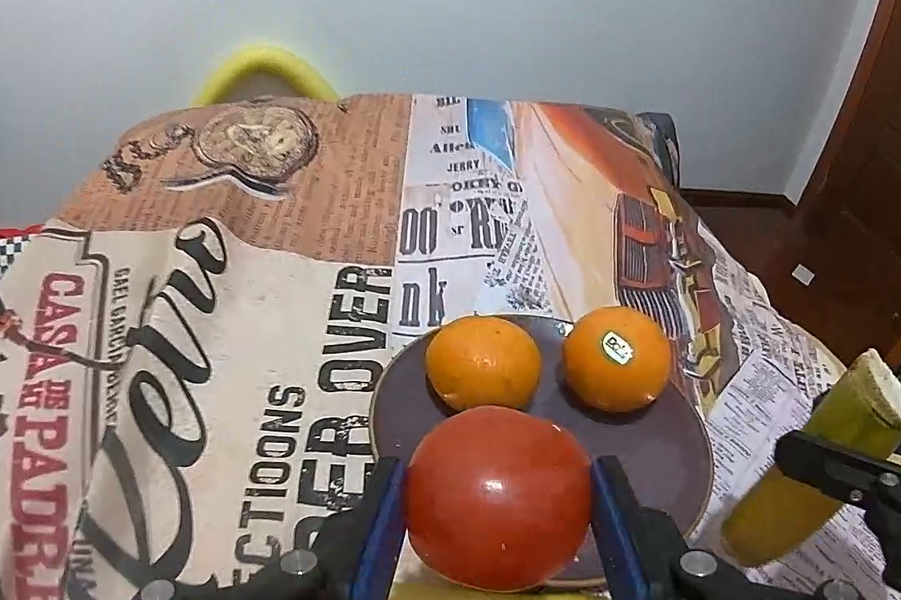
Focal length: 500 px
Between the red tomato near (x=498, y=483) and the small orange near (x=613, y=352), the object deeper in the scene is the small orange.
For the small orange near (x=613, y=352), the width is 6.4 cm.
